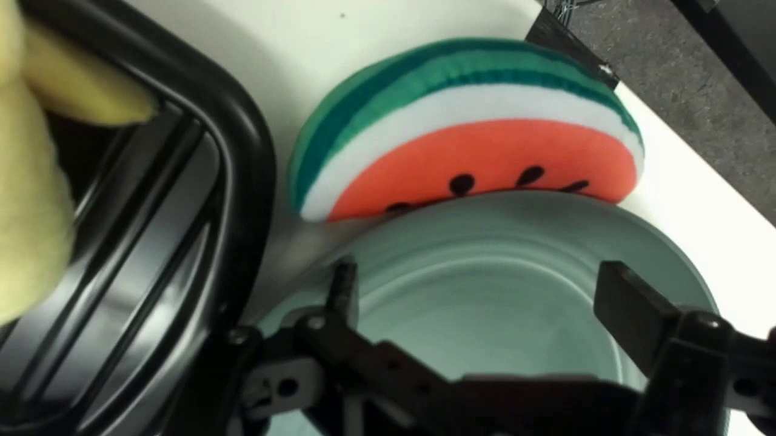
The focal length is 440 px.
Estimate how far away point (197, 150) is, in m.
0.147
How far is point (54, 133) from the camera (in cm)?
13.4
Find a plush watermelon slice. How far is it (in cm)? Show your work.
Location: (475, 115)
Endpoints: (457, 39), (467, 194)
Size in the image = sqrt((467 - 457)**2 + (194 - 39)**2) = 155 px
True size ~ 5.4 cm
Depth = focal length * true size / size in the image = 440 * 5.4 / 155 = 15.3 cm
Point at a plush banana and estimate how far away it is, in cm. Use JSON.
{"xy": [52, 74], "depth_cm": 11.0}
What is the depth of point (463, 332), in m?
0.195
